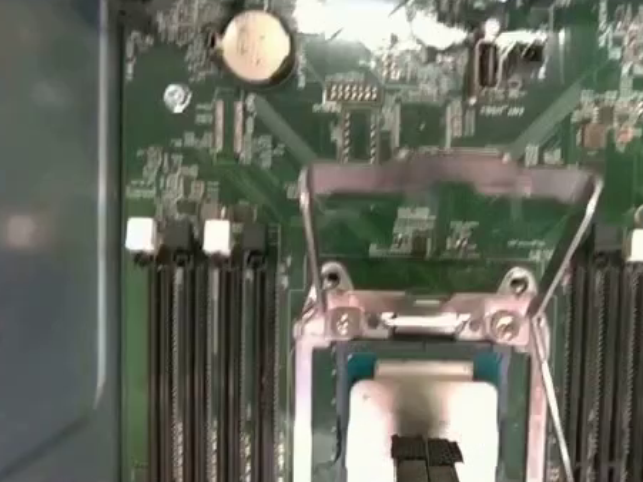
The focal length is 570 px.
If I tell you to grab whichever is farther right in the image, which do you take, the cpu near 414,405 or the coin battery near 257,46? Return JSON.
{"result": "the cpu"}
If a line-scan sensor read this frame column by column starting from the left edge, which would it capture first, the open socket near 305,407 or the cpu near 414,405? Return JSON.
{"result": "the open socket"}
